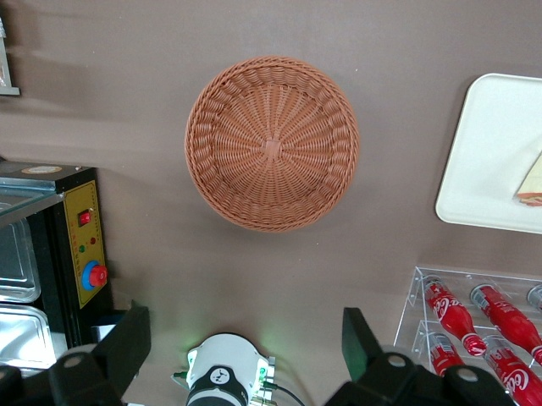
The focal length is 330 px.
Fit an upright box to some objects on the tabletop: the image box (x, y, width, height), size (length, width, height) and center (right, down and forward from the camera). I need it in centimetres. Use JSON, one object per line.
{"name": "round wicker basket", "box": [185, 56, 174, 176], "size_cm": [28.5, 28.5, 5.5], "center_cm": [0.2, -9.7, 58.4]}

